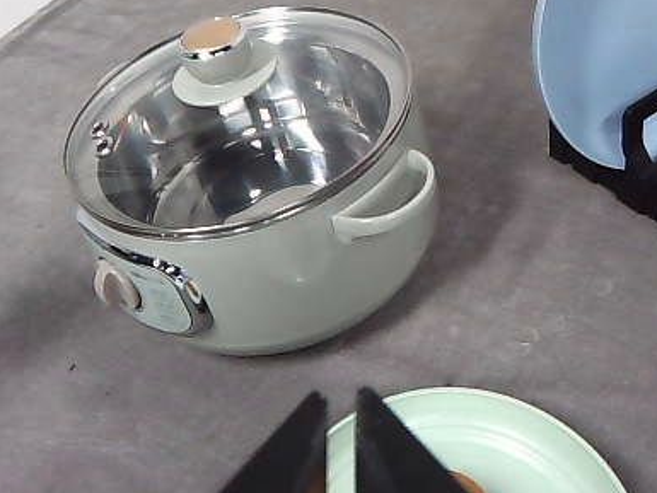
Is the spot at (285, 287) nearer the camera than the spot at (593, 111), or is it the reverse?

spot at (285, 287)

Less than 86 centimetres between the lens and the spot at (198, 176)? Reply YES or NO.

YES.

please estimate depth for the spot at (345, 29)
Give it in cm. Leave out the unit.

56.3

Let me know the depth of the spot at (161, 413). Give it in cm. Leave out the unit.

52.8

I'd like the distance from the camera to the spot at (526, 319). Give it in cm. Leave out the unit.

51.6

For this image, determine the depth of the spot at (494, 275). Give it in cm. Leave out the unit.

54.8

